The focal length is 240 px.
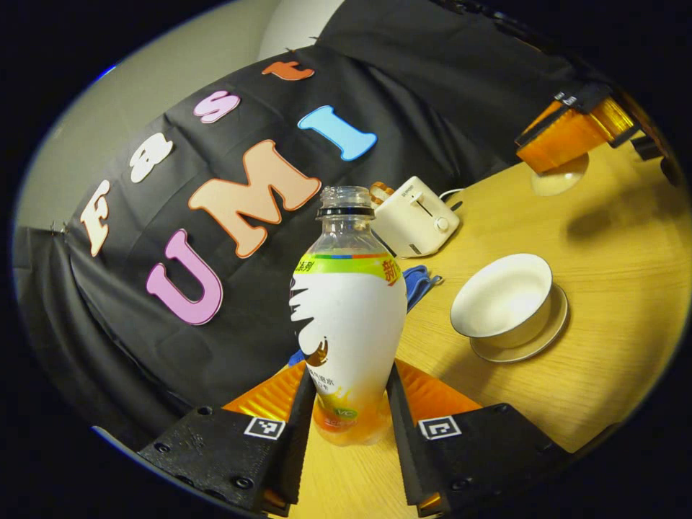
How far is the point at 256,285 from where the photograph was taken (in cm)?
70.2

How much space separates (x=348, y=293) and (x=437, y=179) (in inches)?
33.75

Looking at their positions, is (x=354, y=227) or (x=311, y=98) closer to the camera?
(x=354, y=227)

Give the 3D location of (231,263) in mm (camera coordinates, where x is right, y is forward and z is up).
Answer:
(-372, 681, -13)

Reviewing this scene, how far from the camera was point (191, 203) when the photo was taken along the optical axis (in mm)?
627

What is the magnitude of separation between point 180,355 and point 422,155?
4.051 ft

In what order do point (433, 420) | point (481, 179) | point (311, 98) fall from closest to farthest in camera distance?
point (433, 420)
point (311, 98)
point (481, 179)

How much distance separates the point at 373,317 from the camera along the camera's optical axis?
94 millimetres

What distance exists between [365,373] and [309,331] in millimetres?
36

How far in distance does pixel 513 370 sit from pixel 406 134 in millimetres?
911

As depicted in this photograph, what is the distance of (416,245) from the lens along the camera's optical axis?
1.760ft

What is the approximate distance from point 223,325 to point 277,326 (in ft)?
0.63

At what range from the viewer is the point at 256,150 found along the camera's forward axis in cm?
68.1

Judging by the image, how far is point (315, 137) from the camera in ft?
2.39

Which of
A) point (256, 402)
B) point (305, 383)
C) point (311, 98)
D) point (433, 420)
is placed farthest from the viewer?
point (311, 98)

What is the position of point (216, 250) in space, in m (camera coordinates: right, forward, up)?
(-0.422, 0.668, 0.035)

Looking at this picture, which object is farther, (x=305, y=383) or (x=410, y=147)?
(x=410, y=147)

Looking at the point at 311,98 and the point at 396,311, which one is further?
the point at 311,98

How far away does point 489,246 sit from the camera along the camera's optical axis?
366 millimetres

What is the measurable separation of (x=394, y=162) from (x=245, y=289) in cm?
71.7

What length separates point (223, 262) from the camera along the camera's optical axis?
67.5 cm

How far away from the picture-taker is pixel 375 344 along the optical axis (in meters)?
0.10

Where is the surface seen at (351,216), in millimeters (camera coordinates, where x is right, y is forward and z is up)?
(3, 111, 24)
